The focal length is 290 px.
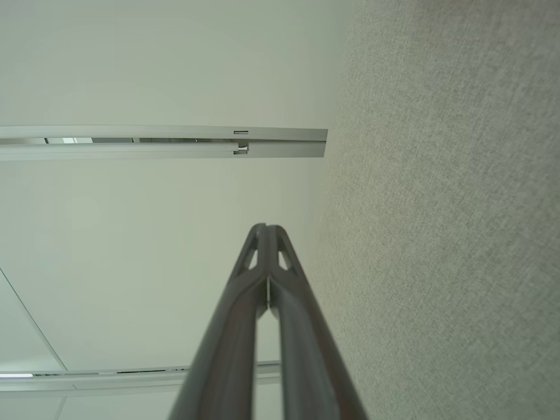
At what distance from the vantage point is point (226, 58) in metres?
0.484

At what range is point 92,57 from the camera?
0.460 m

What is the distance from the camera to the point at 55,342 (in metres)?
0.777

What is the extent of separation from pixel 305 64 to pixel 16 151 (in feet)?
1.915

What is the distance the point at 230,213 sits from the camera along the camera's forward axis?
61.9cm

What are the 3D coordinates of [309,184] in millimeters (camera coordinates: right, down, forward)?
(61, -54, 610)

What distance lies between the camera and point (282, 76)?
1.669 feet

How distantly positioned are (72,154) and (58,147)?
28 millimetres

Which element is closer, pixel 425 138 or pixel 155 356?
pixel 425 138

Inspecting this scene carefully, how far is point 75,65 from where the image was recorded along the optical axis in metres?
0.461

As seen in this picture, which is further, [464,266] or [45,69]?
[45,69]

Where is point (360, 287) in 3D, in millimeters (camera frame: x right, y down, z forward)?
(83, 80, 306)

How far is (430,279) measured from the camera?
19.7 centimetres

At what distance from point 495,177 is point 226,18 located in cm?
46.9

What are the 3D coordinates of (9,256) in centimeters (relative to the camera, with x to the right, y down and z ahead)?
(-64.9, 11.4, 63.0)

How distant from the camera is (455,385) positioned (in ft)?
0.589

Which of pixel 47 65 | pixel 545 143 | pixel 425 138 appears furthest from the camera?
pixel 47 65

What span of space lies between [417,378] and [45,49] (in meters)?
0.674

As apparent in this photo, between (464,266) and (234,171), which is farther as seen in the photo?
(234,171)

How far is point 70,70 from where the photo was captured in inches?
18.24

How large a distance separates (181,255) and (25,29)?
505 mm

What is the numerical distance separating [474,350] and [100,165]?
622mm

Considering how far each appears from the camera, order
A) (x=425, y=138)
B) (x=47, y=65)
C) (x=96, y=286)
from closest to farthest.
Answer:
1. (x=425, y=138)
2. (x=47, y=65)
3. (x=96, y=286)
